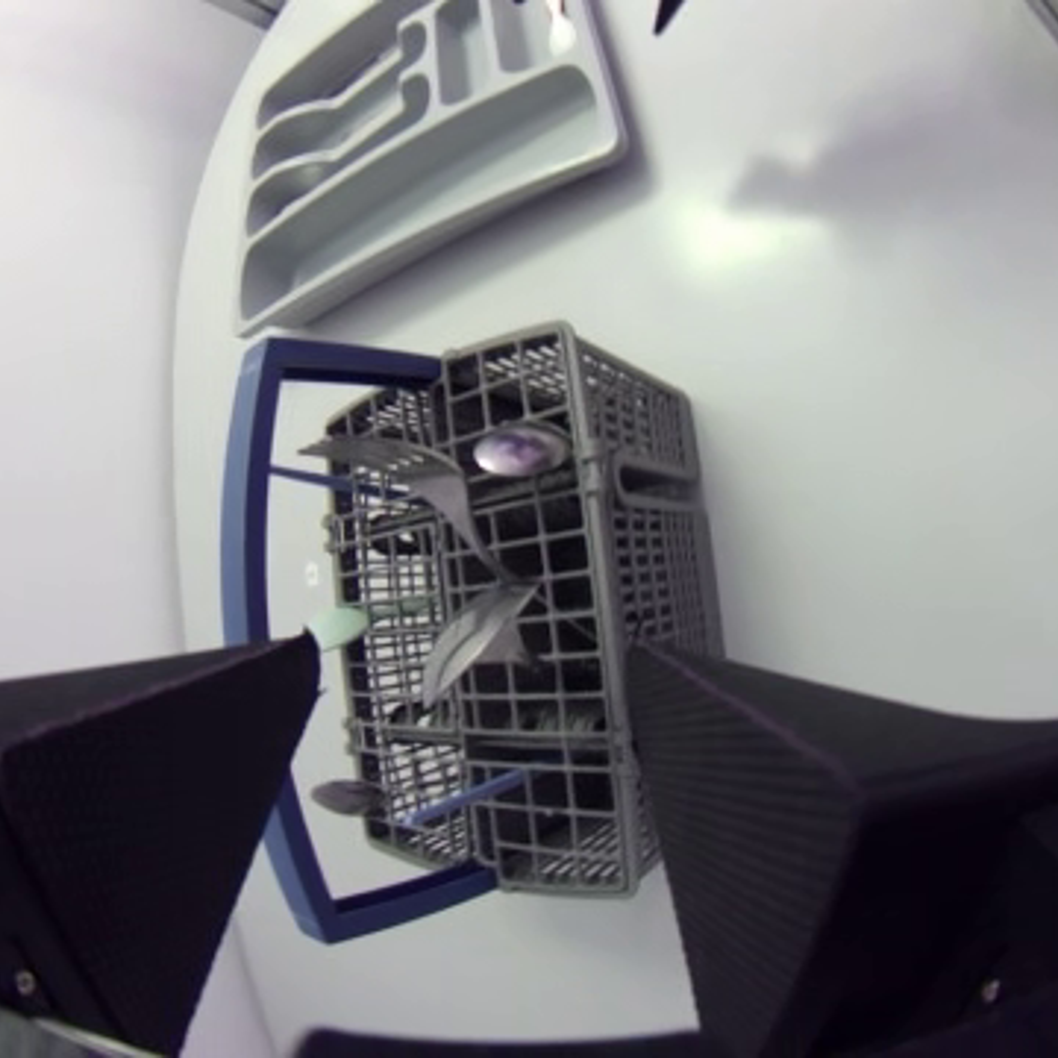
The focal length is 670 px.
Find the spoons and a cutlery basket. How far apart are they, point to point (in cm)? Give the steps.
Spoons: at (512, 445), depth ≈ 23.0 cm
Cutlery basket: at (656, 530), depth ≈ 27.3 cm
Gap in the image plane ≈ 6.9 cm
Depth gap = 27.3 - 23.0 = 4.3 cm
Total distance = √(gap in the image plane² + depth gap²) = √(6.9² + 4.3²) = 8.1 cm
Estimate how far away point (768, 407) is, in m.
0.31
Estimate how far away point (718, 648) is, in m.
0.31
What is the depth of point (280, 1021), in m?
0.54
